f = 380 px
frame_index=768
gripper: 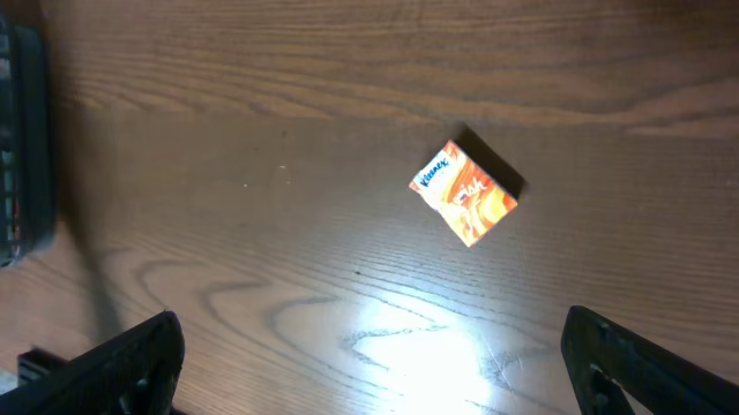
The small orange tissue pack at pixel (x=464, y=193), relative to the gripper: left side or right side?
Right.
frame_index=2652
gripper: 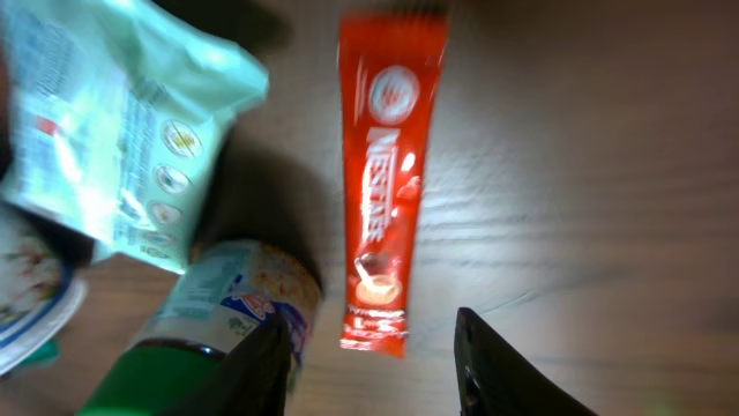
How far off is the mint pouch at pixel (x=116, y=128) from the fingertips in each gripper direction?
Left: 81 mm, up: 44 mm, forward: 47 mm.
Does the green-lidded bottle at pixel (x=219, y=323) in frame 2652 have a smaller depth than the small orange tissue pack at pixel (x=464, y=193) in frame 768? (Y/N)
Y.
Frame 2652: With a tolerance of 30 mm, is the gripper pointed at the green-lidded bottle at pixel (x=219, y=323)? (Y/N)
N.
